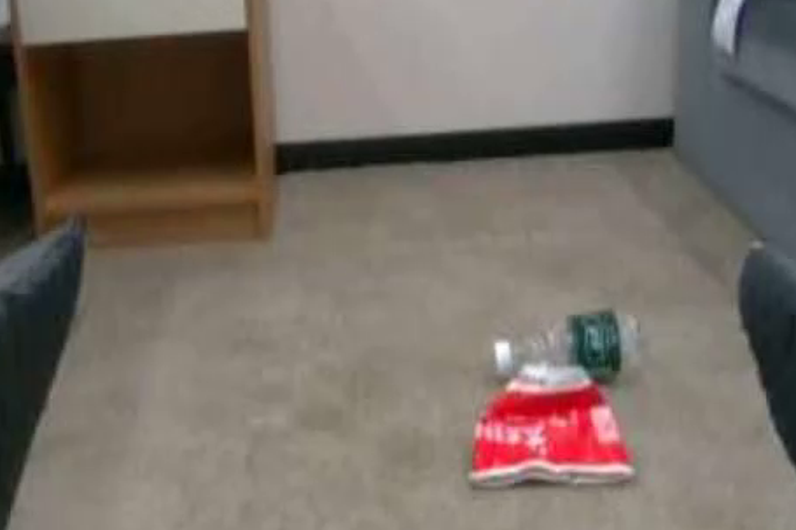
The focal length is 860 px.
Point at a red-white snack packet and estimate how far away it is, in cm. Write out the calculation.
Position in the image: (548, 432)
Edges: (476, 429), (618, 424)
Apparent size = sqrt((618 - 476)^2 + (429 - 424)^2) = 142 px
Actual size: about 15.4 cm
Distance from the camera = focal length * actual size / apparent size = 860 * 15.4 / 142 = 93.3 cm
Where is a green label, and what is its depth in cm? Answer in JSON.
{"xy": [593, 331], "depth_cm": 103.9}
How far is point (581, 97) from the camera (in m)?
1.784
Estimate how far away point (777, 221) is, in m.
1.313
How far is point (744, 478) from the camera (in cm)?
90.1
